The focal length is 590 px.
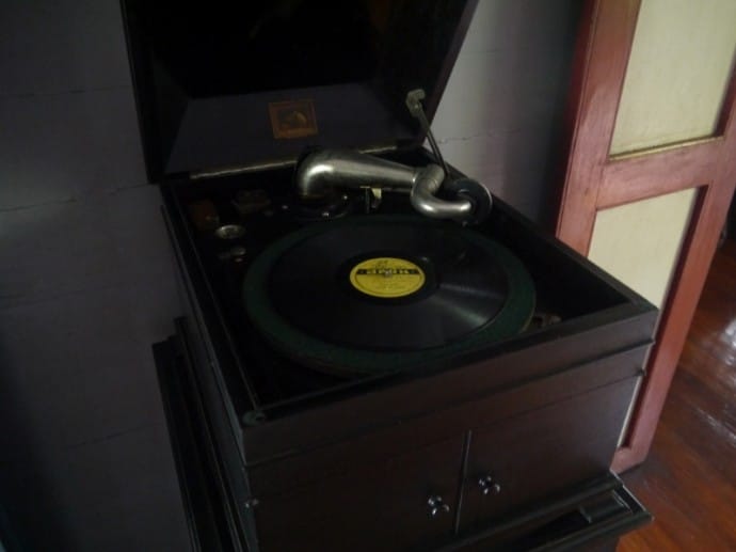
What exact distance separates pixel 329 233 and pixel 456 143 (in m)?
0.52

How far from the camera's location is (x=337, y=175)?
855 mm

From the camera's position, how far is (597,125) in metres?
1.26

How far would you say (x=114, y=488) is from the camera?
1.29 m

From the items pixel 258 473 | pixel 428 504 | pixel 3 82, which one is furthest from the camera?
pixel 3 82

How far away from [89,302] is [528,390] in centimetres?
81

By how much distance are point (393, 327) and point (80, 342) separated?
70 centimetres

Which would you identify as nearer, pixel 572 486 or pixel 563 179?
pixel 572 486

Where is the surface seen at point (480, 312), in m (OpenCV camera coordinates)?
(0.14, 0.05, 0.73)

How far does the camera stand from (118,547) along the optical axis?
1.37m

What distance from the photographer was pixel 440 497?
0.70 m

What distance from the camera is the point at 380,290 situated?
77 cm

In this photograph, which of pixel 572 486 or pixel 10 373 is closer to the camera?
pixel 572 486

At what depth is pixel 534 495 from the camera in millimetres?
795

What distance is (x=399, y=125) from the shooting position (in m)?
1.08

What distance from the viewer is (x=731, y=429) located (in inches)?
79.6

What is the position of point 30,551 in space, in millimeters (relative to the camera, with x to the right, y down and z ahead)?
(-713, 581, 1246)

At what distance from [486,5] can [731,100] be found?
26.0 inches

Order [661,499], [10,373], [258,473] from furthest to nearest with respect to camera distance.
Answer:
[661,499] → [10,373] → [258,473]

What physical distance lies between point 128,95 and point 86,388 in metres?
0.57

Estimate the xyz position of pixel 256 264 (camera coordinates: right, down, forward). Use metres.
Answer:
(-0.15, -0.02, 0.82)

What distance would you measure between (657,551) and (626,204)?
0.96 meters

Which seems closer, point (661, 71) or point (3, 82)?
point (3, 82)
